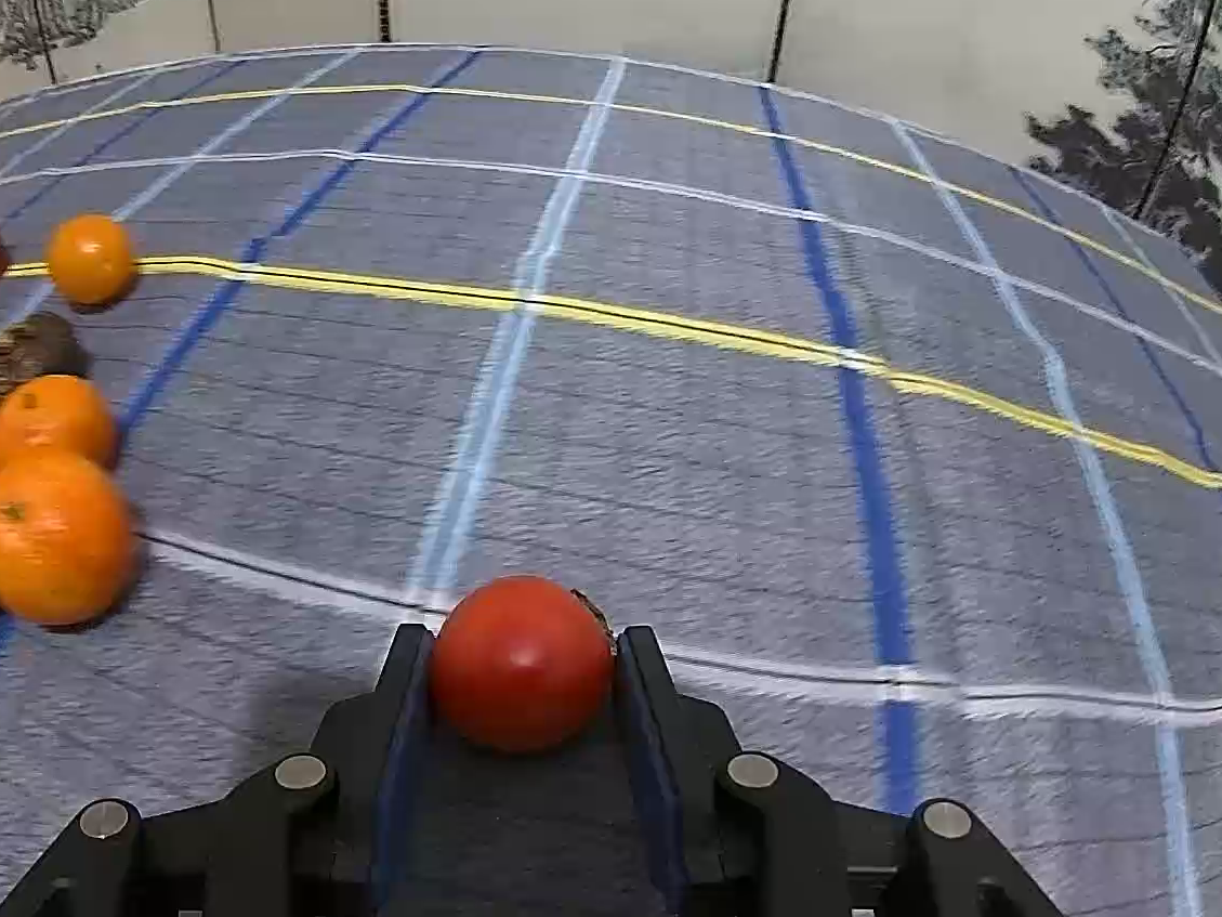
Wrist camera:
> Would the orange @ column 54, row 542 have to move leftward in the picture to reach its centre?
no
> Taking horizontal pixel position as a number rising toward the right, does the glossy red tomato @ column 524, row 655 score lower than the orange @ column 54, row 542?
no
